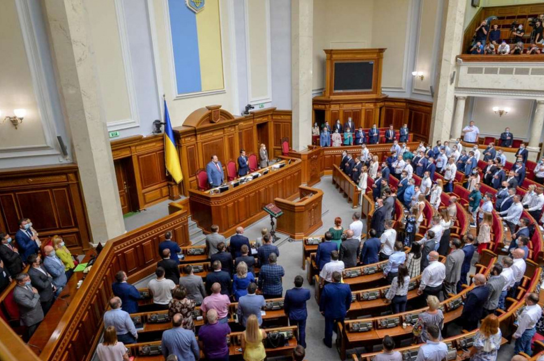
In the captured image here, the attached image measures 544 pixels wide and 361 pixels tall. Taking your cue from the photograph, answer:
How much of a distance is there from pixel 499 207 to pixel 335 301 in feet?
21.2

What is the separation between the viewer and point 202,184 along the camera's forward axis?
426 inches

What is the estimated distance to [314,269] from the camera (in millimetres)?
7399

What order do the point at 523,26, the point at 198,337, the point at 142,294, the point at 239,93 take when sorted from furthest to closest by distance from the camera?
the point at 523,26
the point at 239,93
the point at 142,294
the point at 198,337

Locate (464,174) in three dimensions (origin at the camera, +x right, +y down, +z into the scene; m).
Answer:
(6.30, -0.20, 12.13)

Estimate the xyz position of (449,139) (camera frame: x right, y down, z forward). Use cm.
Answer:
(747, -174, 1561)

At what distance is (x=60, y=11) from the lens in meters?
6.84

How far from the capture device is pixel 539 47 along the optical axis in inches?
559

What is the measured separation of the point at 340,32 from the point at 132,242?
14326 millimetres

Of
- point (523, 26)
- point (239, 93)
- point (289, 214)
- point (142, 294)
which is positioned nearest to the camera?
point (142, 294)

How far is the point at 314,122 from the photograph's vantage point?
17829mm

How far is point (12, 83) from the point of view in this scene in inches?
284

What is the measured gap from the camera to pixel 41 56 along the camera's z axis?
7.23 m

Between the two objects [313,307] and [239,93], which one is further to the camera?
[239,93]

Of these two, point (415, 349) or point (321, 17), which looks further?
point (321, 17)

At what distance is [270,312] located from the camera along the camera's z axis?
5.84m

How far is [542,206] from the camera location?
932 cm

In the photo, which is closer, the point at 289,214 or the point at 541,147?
the point at 289,214

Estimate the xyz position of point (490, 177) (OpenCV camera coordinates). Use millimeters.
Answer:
(6612, -103, 11207)

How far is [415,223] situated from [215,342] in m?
5.32

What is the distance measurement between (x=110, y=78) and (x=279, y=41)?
6.77m

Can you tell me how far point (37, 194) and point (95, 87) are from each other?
259 cm

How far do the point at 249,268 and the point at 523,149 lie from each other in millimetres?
11006
